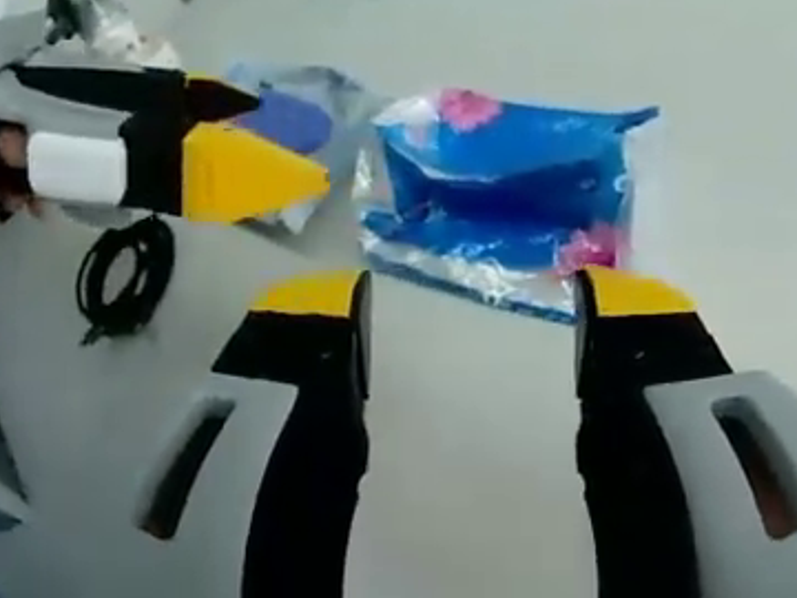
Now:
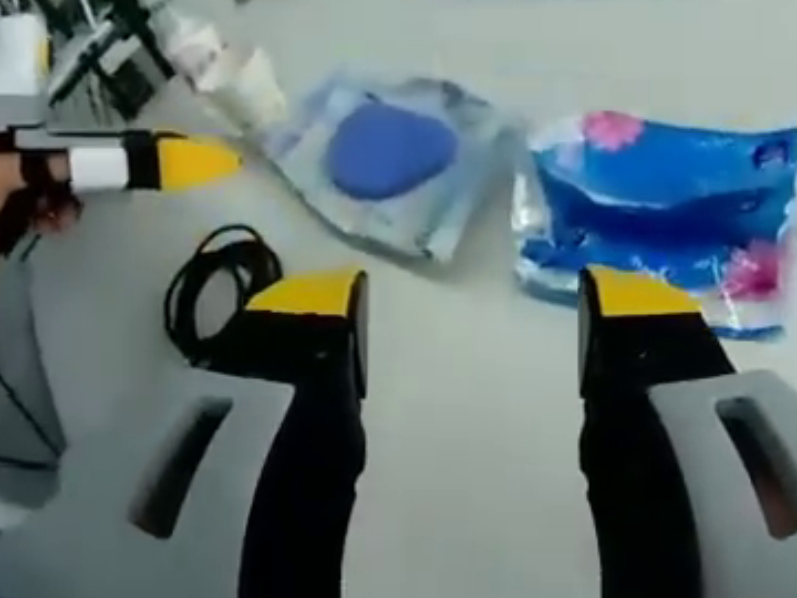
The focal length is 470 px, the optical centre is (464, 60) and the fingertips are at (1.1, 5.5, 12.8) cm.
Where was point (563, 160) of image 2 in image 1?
[411, 138]
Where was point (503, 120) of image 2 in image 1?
[370, 103]
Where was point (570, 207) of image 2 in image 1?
[412, 182]
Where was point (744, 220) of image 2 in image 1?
[585, 199]
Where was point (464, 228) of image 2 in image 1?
[318, 203]
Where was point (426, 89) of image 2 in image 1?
[314, 78]
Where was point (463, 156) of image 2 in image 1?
[335, 138]
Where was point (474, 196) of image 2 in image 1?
[336, 174]
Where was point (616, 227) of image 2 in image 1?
[457, 202]
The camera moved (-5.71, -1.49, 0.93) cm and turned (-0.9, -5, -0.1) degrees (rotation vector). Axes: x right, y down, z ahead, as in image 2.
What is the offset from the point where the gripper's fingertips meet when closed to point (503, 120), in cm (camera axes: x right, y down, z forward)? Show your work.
Same point in image 1: (370, 103)
Lens distortion: small
Corrected for the turn = (370, 103) rotated by (0.9, 5, 0.1) degrees = (412, 95)
Parallax in x = 412 - 503 = -91 px
Pixels from centre = 412 - 464 = -52 px
Depth = (focal length * move right - pixels from centre * move ahead) / parallax = (470 * (-5.71) - (-52) * 0.93) / (-91) = (-2683.7 - (-48.36)) / (-91) = -2635.34 / (-91) = 29.0 cm
Right of the camera = (x - centre x) * depth / focal length = (503 - 464) * 29.0 / 470 = 2.4 cm
Down from the camera = (y - centre y) * depth / focal length = (120 - 60) * 29.0 / 470 = 3.7 cm
From the fingertips = (right, down, depth) - fingertips = (2.4, 3.7, 29.0) - (1.1, 5.5, 12.8) = (1.3, -1.8, 16.2) cm
If I closed now, would that point be between the fingertips? no
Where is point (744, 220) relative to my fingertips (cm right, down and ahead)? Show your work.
Same point in image 1: (585, 199)
Lens distortion: too large to triangulate
Depth by eye ~ 17.0 cm
Right of the camera ~ 12.3 cm
Down from the camera ~ 7.0 cm
From the fingertips = (right, down, depth) - fingertips = (12.3, 7.0, 17.0) - (1.1, 5.5, 12.8) = (11.2, 1.5, 4.2) cm
If I closed now, would that point be between the fingertips? no
